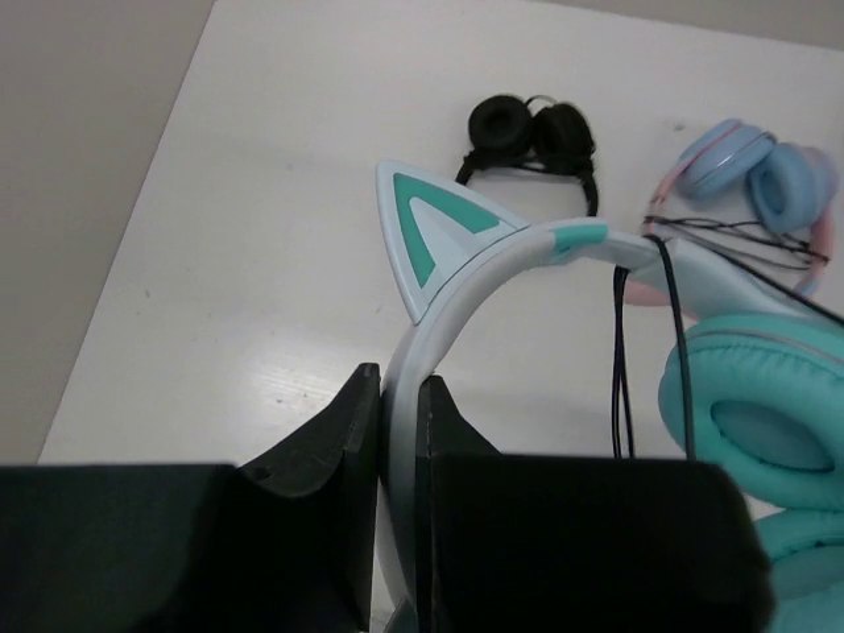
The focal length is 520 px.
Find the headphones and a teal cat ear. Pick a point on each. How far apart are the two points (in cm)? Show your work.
Headphones: pixel (549, 141), depth ~ 52.8 cm
Teal cat ear: pixel (438, 223), depth ~ 15.3 cm
Difference in the image plane ~ 19.9 cm
Depth difference = 52.8 - 15.3 = 37.5 cm
Total distance = sqrt(difference in the image plane**2 + depth difference**2) = sqrt(19.9**2 + 37.5**2) = 42.5 cm
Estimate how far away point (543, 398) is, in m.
0.505
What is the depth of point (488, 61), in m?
0.604
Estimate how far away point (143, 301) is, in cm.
53.2
